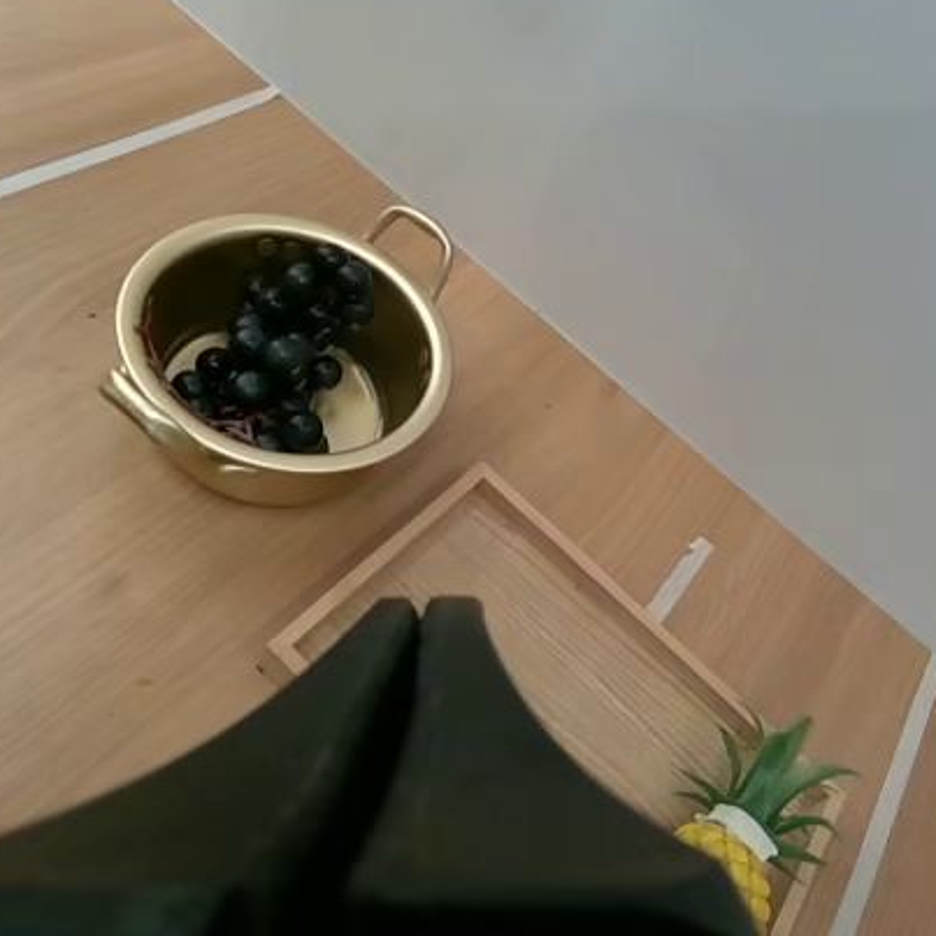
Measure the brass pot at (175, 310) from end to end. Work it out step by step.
Actual span ~ 16.1 cm
Edge pixels: (121, 356), (451, 356)
Span in the image = 451 - 121 = 330 px
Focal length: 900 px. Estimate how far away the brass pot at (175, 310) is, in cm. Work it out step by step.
Distance = focal length * actual span / span in the image = 900 * 16.1 / 330 = 43.9 cm
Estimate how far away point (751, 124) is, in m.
0.482
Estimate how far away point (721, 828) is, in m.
0.394
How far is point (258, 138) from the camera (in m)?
0.638
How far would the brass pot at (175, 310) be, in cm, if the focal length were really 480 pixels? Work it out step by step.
Distance = focal length * actual span / span in the image = 480 * 16.1 / 330 = 23.4 cm
